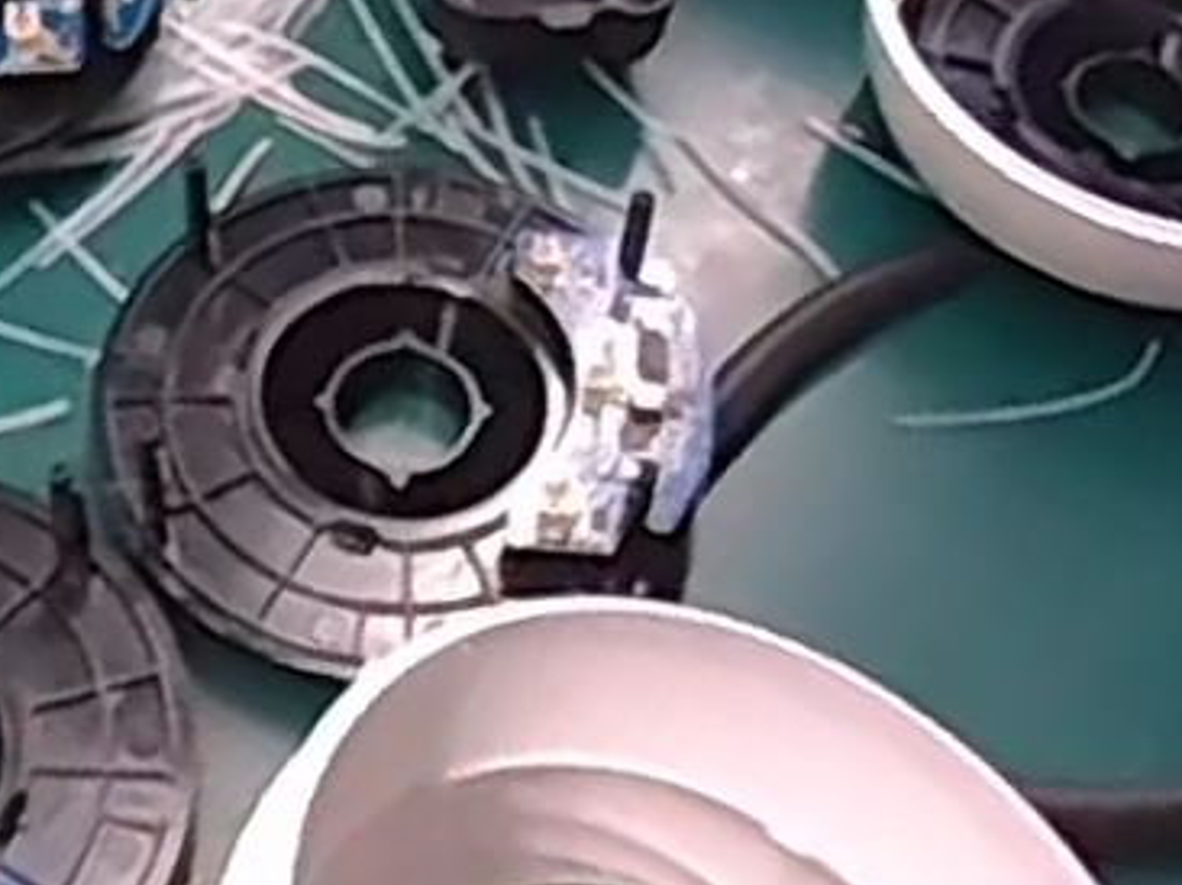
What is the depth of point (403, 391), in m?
0.372
